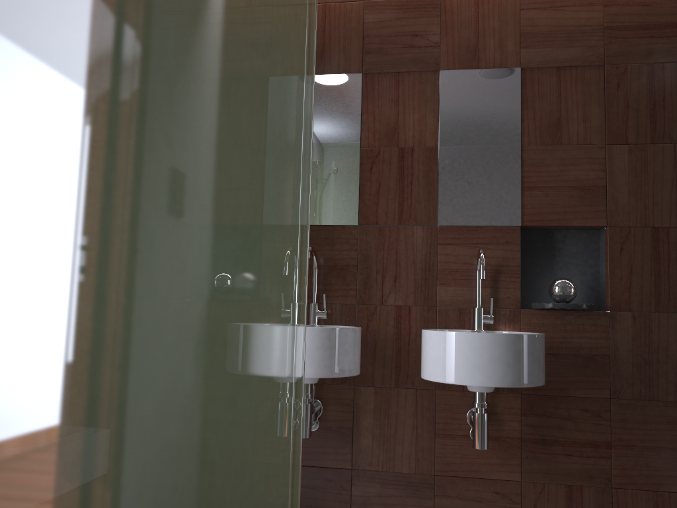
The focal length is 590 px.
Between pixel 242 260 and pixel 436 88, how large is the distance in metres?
1.99

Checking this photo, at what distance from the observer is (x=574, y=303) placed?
210cm

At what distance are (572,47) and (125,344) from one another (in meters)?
2.38

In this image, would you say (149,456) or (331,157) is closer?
(149,456)

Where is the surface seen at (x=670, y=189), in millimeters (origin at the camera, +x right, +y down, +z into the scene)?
(1243, -241, 2194)

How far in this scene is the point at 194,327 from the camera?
17.7 inches

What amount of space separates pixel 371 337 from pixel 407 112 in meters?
0.92

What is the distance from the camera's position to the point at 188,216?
1.44ft

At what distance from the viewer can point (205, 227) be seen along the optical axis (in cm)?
47

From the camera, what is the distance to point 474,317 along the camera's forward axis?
2.20m

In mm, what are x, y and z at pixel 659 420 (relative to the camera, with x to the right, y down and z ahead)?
(1158, 600, 2114)

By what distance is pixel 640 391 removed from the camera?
2.14m

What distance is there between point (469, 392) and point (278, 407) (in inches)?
65.6

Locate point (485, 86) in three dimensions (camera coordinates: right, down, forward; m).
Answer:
(0.59, -0.67, 2.34)

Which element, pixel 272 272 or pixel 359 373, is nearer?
pixel 272 272

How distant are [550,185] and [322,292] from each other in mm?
979

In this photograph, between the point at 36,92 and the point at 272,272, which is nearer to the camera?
the point at 36,92

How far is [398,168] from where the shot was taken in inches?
93.0

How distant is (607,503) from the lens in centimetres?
211

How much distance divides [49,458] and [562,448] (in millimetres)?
2196

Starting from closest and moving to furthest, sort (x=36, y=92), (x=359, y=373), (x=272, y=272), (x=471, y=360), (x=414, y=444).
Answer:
(x=36, y=92)
(x=272, y=272)
(x=471, y=360)
(x=359, y=373)
(x=414, y=444)

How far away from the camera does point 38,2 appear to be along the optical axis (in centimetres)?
27

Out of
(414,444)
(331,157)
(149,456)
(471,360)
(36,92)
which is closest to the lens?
(36,92)
